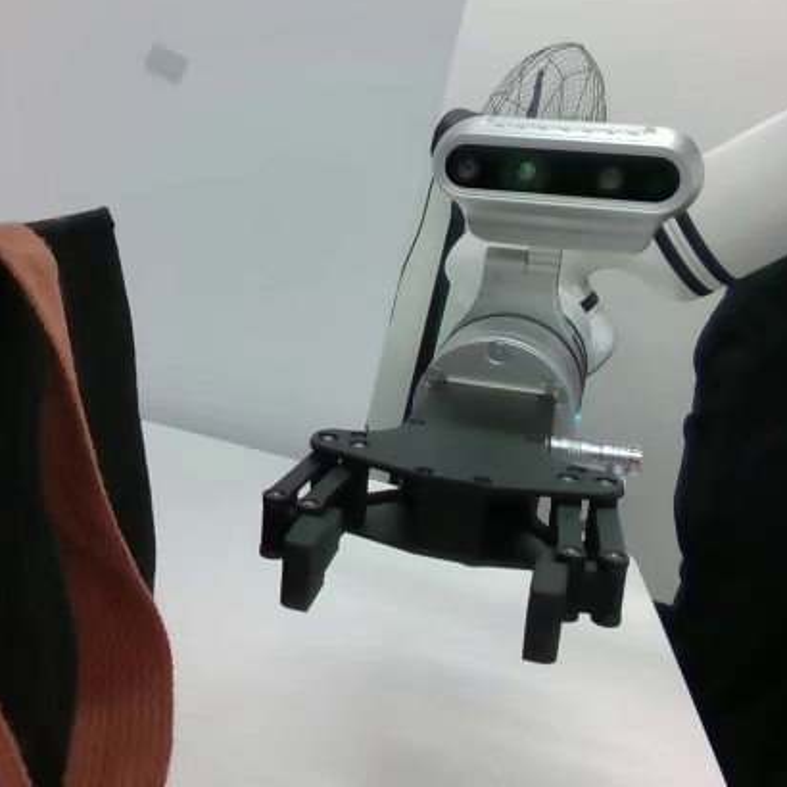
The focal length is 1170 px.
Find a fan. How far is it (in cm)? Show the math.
Pixel: (557, 81)
Edge pixels: (505, 78), (603, 83)
Span in pixels = √((603 − 505)² + (83 − 78)²) = 98 px
Real span ≈ 17.2 cm
Depth = focal length × real span ÷ span in pixels = 1170 × 17.2 ÷ 98 = 205.3 cm
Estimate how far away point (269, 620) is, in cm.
55.8
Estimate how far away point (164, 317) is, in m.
0.908
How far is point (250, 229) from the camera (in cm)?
88.3
